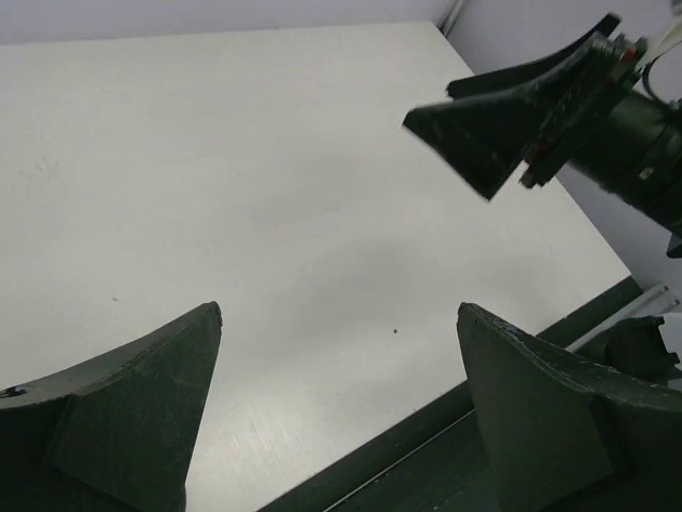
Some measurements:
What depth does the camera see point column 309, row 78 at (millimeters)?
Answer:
752 millimeters
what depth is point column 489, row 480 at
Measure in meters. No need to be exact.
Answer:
0.50 meters
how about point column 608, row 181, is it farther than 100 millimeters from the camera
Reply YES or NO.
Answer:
YES
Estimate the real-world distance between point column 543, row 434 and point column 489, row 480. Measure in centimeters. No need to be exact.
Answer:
50 centimeters
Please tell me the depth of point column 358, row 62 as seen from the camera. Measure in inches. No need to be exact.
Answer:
32 inches
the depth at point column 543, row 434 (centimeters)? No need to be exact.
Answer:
8 centimeters
